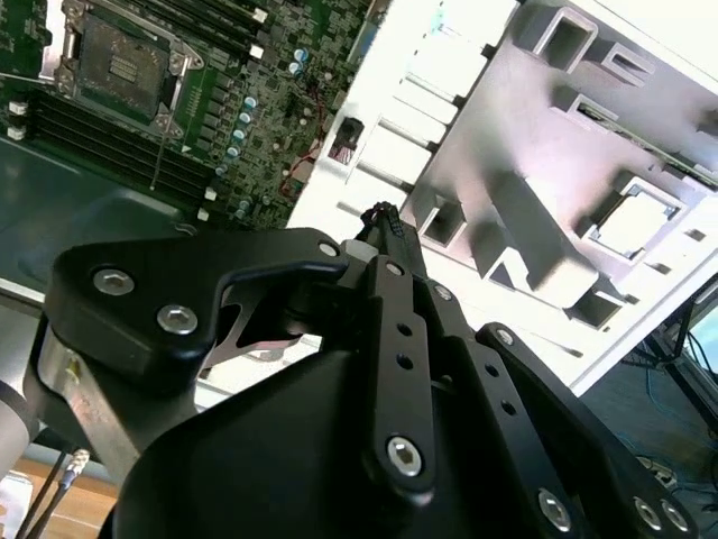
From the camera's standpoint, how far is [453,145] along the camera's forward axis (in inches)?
13.91

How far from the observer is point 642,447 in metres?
1.79

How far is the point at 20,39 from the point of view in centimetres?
31.1

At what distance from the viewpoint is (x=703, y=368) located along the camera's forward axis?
1.18 m

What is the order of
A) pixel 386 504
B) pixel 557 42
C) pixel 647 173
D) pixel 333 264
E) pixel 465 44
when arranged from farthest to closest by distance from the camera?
pixel 647 173, pixel 465 44, pixel 557 42, pixel 333 264, pixel 386 504

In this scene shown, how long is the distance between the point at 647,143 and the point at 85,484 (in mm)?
1064

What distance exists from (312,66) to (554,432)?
0.29m

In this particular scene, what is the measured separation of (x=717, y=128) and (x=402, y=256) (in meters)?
0.33

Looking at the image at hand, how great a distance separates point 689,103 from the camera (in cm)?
32.8

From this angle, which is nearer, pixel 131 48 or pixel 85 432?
pixel 85 432

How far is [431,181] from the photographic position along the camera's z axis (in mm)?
370

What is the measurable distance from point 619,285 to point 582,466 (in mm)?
391

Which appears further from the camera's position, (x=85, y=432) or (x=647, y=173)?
(x=647, y=173)

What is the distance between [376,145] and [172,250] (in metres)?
0.29

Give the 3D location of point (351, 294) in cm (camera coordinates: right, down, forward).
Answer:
(-0.1, 0.7, 11.4)

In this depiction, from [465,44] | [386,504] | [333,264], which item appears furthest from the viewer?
[465,44]

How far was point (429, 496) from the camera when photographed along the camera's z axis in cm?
6.2

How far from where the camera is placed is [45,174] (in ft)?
1.10

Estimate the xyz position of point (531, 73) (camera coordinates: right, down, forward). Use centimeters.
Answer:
(12.7, -14.1, 32.3)

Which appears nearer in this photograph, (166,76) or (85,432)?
(85,432)

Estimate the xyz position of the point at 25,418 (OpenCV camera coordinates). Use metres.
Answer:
(-0.300, 0.137, 0.396)

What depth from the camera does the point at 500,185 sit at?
0.37 meters

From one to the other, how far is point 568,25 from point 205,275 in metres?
0.30
